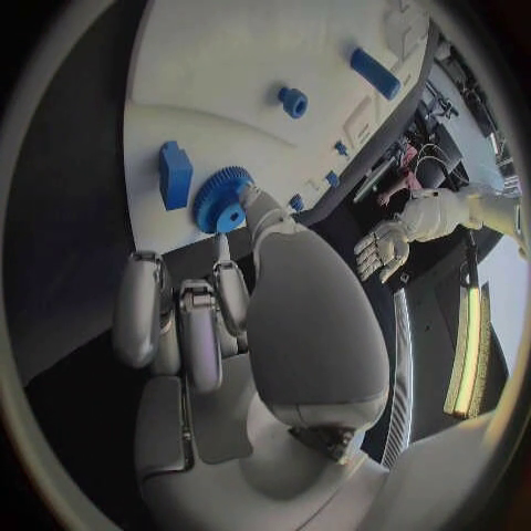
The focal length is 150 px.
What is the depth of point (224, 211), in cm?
11.8
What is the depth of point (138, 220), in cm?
8.6
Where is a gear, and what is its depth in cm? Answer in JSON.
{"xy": [220, 198], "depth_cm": 11.7}
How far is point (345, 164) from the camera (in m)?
0.28
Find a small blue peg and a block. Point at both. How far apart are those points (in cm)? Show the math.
Small blue peg: at (293, 102), depth ~ 6.6 cm
Block: at (176, 175), depth ~ 5.9 cm
Gap across the image ~ 7.2 cm
Depth gap = 6.6 - 5.9 = 0.7 cm
Total distance = sqrt(gap across the image**2 + depth gap**2) = sqrt(7.2**2 + 0.7**2) = 7.2 cm
